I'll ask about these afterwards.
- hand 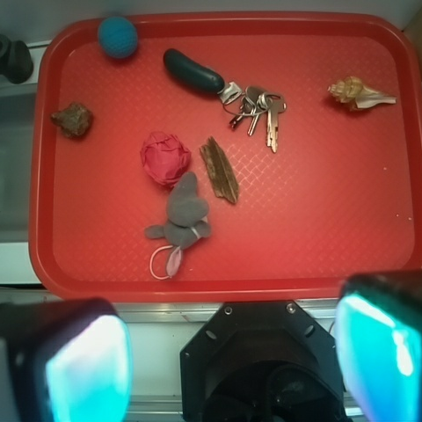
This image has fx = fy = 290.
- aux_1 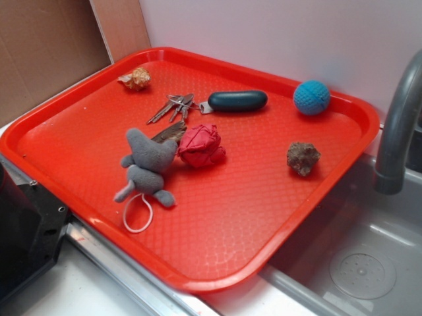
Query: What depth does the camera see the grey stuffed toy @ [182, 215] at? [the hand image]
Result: 10.8 in
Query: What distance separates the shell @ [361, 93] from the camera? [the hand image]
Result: 11.4 in
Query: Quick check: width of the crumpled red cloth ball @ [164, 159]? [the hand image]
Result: 1.9 in
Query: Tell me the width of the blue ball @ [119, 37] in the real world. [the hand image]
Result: 1.6 in
